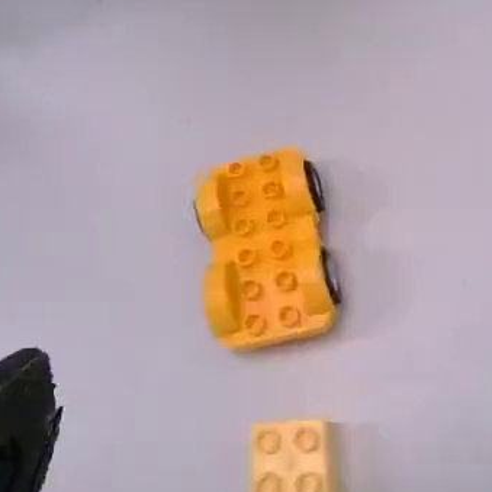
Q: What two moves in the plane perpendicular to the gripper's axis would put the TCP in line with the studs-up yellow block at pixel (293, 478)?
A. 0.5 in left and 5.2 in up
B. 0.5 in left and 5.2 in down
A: B. 0.5 in left and 5.2 in down
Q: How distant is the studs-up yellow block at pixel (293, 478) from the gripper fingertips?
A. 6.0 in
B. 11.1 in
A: A. 6.0 in
